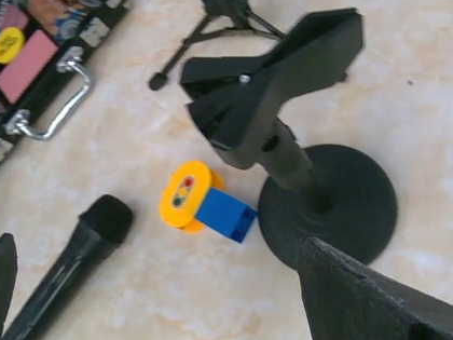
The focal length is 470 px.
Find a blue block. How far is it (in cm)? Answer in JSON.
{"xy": [227, 215], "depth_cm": 39.1}
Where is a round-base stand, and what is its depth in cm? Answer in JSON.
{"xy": [354, 226], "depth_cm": 35.6}
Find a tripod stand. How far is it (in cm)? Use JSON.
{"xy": [223, 0], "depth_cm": 40.7}
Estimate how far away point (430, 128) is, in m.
0.366
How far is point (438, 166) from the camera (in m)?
0.356
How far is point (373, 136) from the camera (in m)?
0.385
